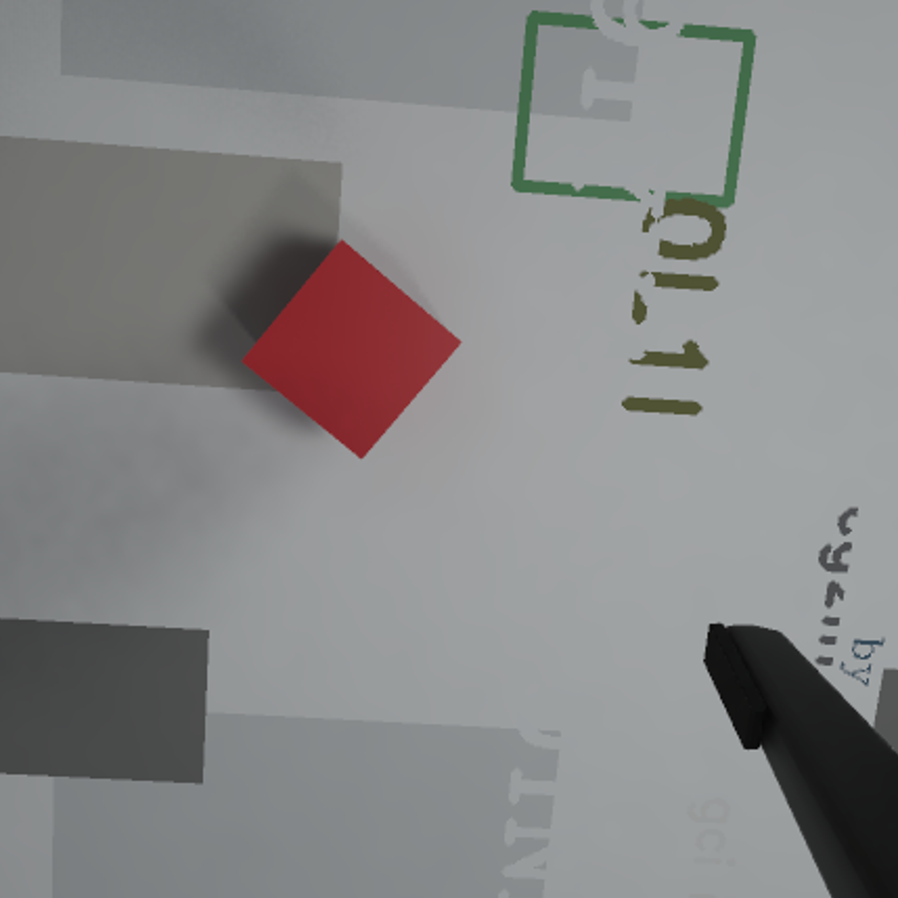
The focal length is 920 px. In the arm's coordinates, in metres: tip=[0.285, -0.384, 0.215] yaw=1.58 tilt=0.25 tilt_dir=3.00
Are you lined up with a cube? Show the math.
Cube: at (350, 350)
Going straight down, the gripper lands at: (348, 427)
Error right in the picture ≈ 0.002 m
Error up in the picture ≈ 0.024 m
Picture right, in the arm's axes = (cos(yaw), sin(yaw)) = (cos(1.58), sin(1.58)) = (-0.009, 1.000)
Picture up, in the arm's axes = (-sin(yaw), cos(yaw)) = (-1.000, -0.009)
Move = error right * picture right + error up * picture up = 0.002 * (-0.009, 1.000) + 0.024 * (-1.000, -0.009) = (-0.024, 0.002) m
New position = tip + move = (0.285, -0.384) + (-0.024, 0.002) = (0.261, -0.382) m
Distance to move = sqrt((-0.024)^2 + 0.002^2) = 0.024 m
Lined up (within 0.02 m)? 0.024 >= 0.02, so no
